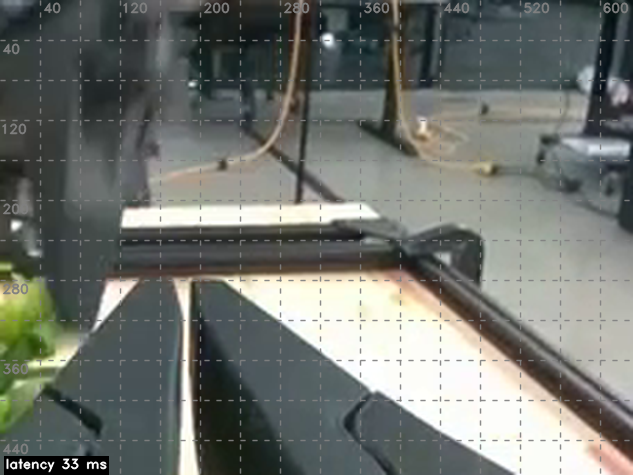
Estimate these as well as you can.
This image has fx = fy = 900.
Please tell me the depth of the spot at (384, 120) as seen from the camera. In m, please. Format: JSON {"value_m": 4.91}
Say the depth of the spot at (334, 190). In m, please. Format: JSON {"value_m": 3.96}
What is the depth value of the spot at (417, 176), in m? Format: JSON {"value_m": 4.29}
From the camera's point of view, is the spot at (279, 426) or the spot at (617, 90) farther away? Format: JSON {"value": "spot at (617, 90)"}
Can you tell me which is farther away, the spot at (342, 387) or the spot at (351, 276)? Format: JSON {"value": "spot at (351, 276)"}
